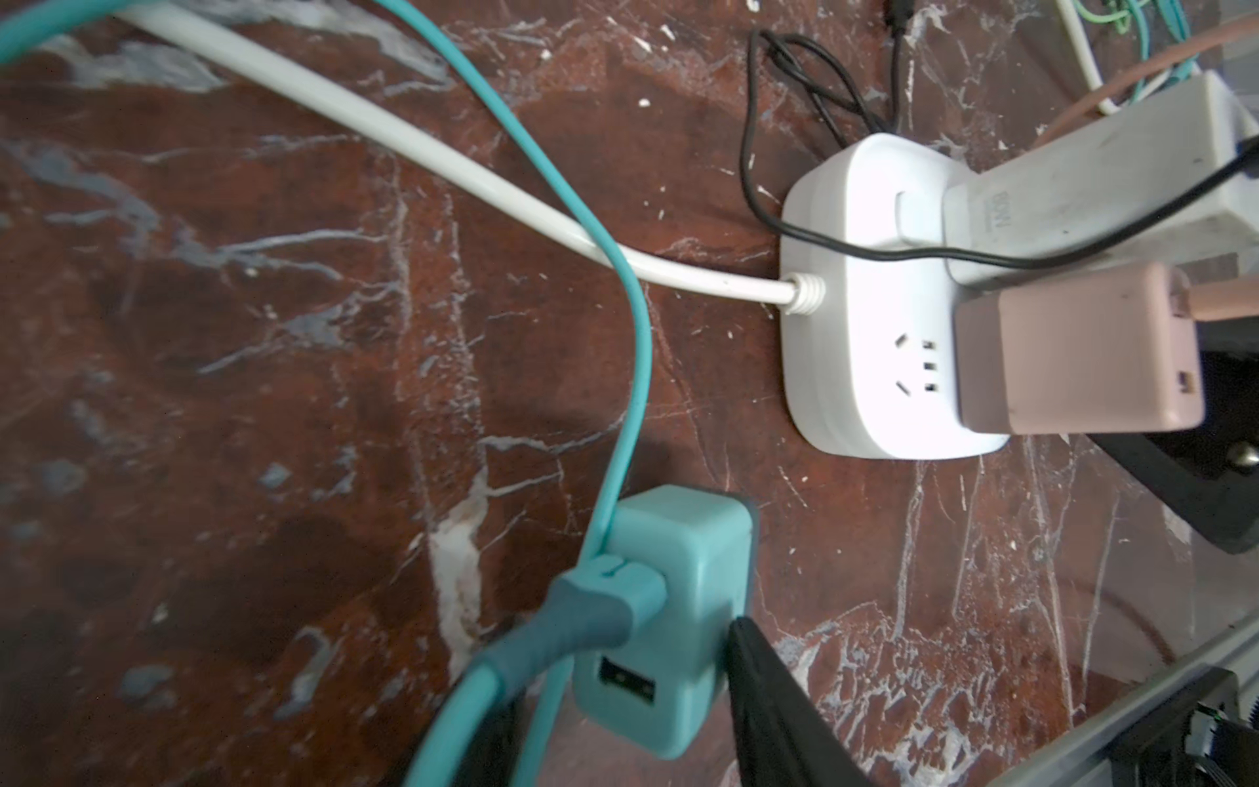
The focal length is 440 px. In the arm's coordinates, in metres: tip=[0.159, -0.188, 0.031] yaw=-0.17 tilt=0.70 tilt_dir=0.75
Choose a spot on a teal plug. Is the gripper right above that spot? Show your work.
Teal plug: pixel (674, 614)
Where the gripper would land: (622, 647)
Offset right in the image ≈ 0.004 m
Offset up in the image ≈ 0.011 m
Image right, in the arm's axes = (cos(yaw), sin(yaw)) = (cos(-0.17), sin(-0.17)) = (0.986, -0.169)
Image up, in the arm's axes = (-sin(yaw), cos(yaw)) = (0.169, 0.986)
Move = offset right × image right + offset up × image up = 0.004 × (0.986, -0.169) + 0.011 × (0.169, 0.986) = (0.006, 0.010) m
Target = tip + move = (0.159, -0.188) + (0.006, 0.010) = (0.165, -0.178) m
Distance to move = √(0.006² + 0.010²) = 0.012 m
Lined up (within 0.02 m)? 0.012 < 0.02, so yes
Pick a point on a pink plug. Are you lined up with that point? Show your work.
Pink plug: pixel (1076, 355)
Where the gripper would land: (622, 647)
Offset right in the image ≈ 0.118 m
Offset up in the image ≈ 0.061 m
Image right, in the arm's axes = (cos(yaw), sin(yaw)) = (cos(-0.17), sin(-0.17)) = (0.986, -0.169)
Image up, in the arm's axes = (-sin(yaw), cos(yaw)) = (0.169, 0.986)
Move = offset right × image right + offset up × image up = 0.118 × (0.986, -0.169) + 0.061 × (0.169, 0.986) = (0.127, 0.040) m
Target = tip + move = (0.159, -0.188) + (0.127, 0.040) = (0.286, -0.148) m
Distance to move = √(0.127² + 0.040²) = 0.133 m
Lined up (within 0.02 m)? 0.133 ≥ 0.02, so no
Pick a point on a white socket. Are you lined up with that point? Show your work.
White socket: pixel (858, 355)
Where the gripper would land: (622, 647)
Offset right in the image ≈ 0.074 m
Offset up in the image ≈ 0.063 m
Image right, in the arm's axes = (cos(yaw), sin(yaw)) = (cos(-0.17), sin(-0.17)) = (0.986, -0.169)
Image up, in the arm's axes = (-sin(yaw), cos(yaw)) = (0.169, 0.986)
Move = offset right × image right + offset up × image up = 0.074 × (0.986, -0.169) + 0.063 × (0.169, 0.986) = (0.084, 0.050) m
Target = tip + move = (0.159, -0.188) + (0.084, 0.050) = (0.243, -0.138) m
Distance to move = √(0.084² + 0.050²) = 0.098 m
Lined up (within 0.02 m)? 0.098 ≥ 0.02, so no
